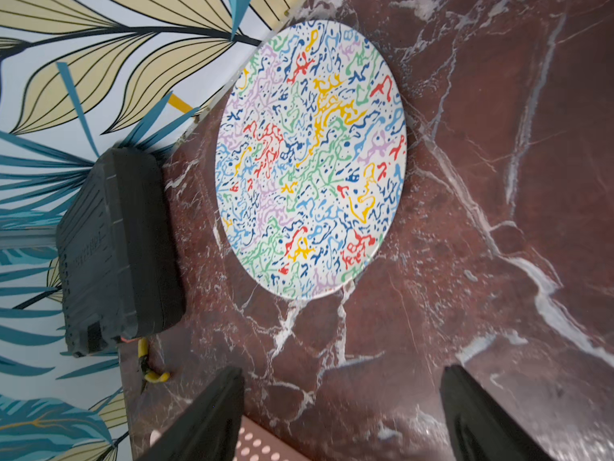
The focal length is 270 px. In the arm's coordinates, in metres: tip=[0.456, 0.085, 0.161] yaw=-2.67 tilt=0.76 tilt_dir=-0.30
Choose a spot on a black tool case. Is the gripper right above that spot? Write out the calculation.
Black tool case: at (123, 297)
Where the gripper would land: (444, 301)
Gap right in the picture: about -0.416 m
Gap up in the picture: about -0.037 m
Picture right, in the arm's axes = (cos(yaw), sin(yaw)) = (cos(-2.67), sin(-2.67)) = (-0.891, -0.454)
Picture up, in the arm's axes = (-sin(yaw), cos(yaw)) = (0.454, -0.891)
Move = gap right * picture right + gap up * picture up = -0.416 * (-0.891, -0.454) + (-0.037) * (0.454, -0.891) = (0.354, 0.222) m
Target = tip + move = (0.456, 0.085) + (0.354, 0.222) = (0.810, 0.307) m
Length of the move = sqrt(0.354^2 + 0.222^2) = 0.418 m
Lined up (within 0.02 m)? 0.418 >= 0.02, so no
